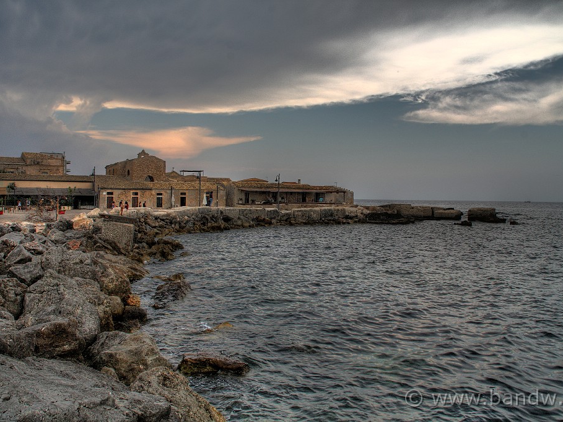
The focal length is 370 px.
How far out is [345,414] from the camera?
6.14m

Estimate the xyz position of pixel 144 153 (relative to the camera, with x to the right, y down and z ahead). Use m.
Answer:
(-20.54, -8.54, 54.80)

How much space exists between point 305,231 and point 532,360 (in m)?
32.3

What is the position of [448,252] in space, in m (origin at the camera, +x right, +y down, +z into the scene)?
(11.95, 3.00, 26.71)

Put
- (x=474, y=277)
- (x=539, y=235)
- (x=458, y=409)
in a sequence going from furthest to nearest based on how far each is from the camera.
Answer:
(x=539, y=235)
(x=474, y=277)
(x=458, y=409)

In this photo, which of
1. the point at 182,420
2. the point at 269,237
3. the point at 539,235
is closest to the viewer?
the point at 182,420

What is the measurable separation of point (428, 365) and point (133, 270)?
11865mm

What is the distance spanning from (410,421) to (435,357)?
2.79 meters

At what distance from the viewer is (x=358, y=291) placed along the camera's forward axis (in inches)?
574

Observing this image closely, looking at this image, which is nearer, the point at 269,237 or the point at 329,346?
the point at 329,346

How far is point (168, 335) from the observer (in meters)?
9.08

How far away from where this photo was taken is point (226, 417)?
5740mm

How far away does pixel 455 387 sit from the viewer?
715 cm

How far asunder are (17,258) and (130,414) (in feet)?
24.0

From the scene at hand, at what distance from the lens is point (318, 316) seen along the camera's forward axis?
11.1m

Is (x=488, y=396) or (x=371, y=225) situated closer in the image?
(x=488, y=396)

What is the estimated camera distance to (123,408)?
385cm

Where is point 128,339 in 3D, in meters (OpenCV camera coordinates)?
(-2.65, 2.23, 6.35)

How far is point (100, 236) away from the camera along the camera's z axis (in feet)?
61.1

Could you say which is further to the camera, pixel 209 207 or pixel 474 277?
pixel 209 207

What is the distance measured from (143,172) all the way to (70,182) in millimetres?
9163

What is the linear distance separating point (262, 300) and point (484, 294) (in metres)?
8.77

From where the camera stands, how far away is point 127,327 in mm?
9200
